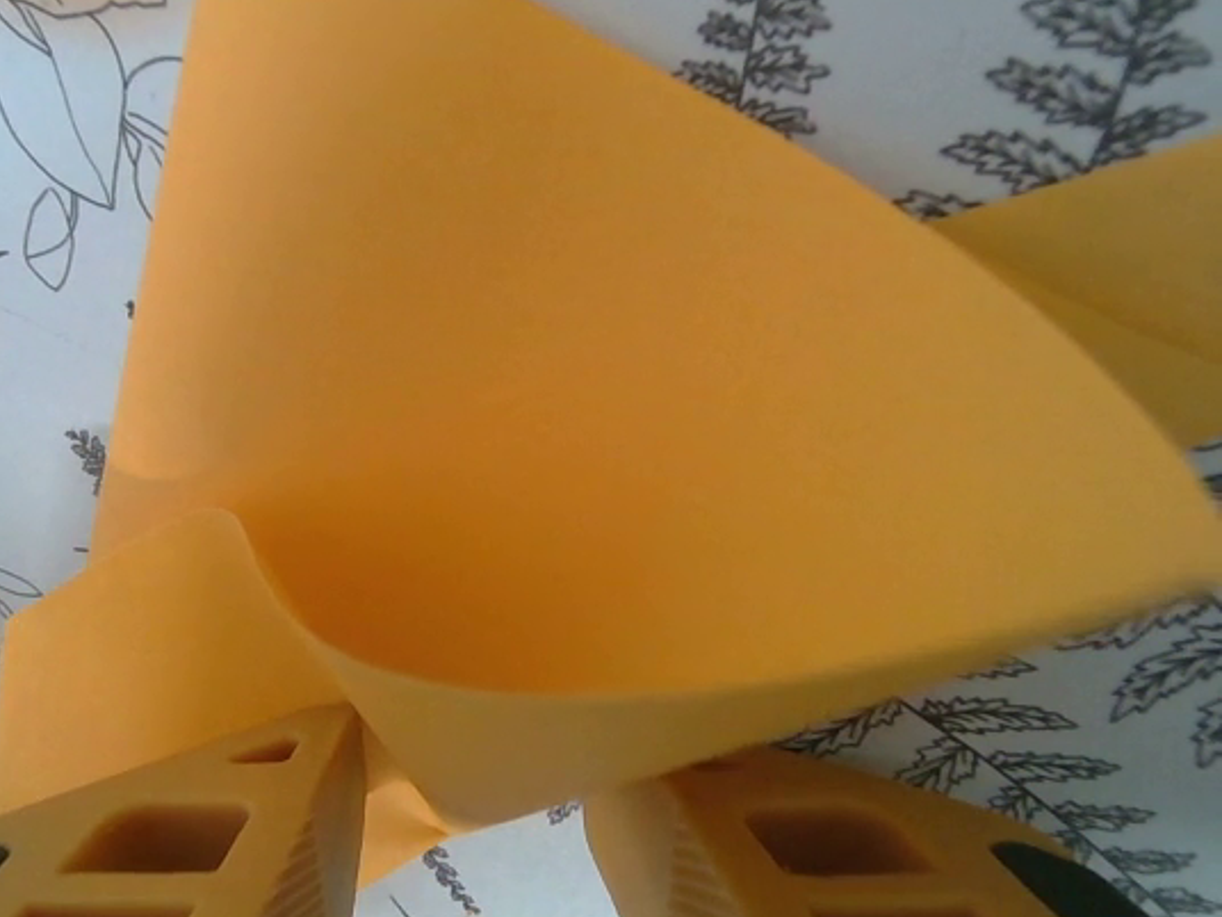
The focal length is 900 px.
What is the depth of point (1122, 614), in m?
0.06
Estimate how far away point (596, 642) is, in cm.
7.1
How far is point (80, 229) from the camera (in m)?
0.08
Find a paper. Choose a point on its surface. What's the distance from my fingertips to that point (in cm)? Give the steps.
Where the fingertips would meet: pixel (499, 748), depth ≈ 9.4 cm
Paper: pixel (571, 393), depth ≈ 6.9 cm
Ahead = object depth - fingertip depth = 6.9 - 9.4 = -2.5 cm
Right of the fingertips ≈ 0.5 cm
Down from the fingertips ≈ -3.6 cm
Total distance = √(ahead² + right² + down²) = √((-2.5)² + 0.5² + (-3.6)²) = 4.4 cm
